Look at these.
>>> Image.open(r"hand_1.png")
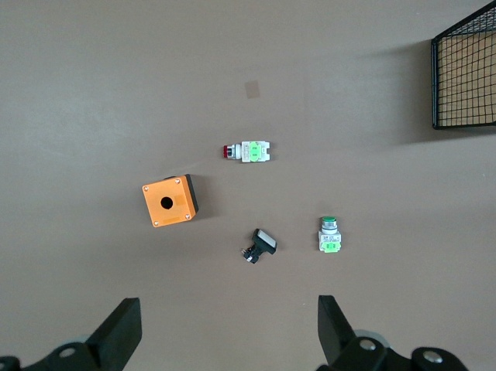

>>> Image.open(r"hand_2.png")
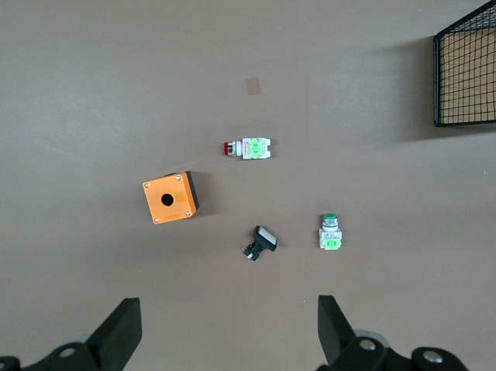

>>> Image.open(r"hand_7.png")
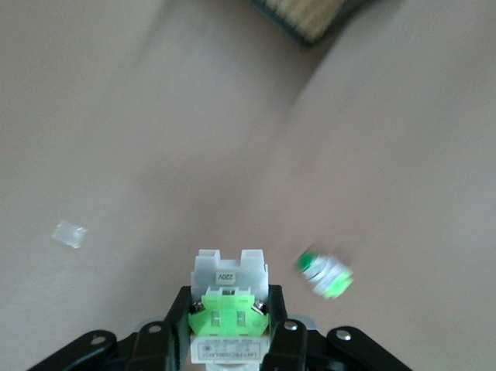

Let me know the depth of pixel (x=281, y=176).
14.1 inches
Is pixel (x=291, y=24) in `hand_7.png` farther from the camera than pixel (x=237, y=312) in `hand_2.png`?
No
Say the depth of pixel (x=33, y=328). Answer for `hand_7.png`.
13.8 inches
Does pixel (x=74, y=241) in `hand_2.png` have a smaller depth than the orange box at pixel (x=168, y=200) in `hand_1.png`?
No
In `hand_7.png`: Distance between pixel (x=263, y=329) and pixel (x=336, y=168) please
10.5 inches
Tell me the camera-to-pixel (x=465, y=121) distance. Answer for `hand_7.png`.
15.0 inches
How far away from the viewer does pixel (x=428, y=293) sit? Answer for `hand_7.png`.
17.0 inches
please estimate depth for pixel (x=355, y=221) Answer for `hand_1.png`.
22.6 inches
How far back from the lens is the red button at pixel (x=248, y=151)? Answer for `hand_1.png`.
21.0 inches
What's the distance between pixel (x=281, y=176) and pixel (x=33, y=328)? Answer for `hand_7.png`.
13.6 inches
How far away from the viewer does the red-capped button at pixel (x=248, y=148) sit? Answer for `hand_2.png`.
21.0 inches
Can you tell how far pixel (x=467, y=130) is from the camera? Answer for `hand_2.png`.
21.2 inches
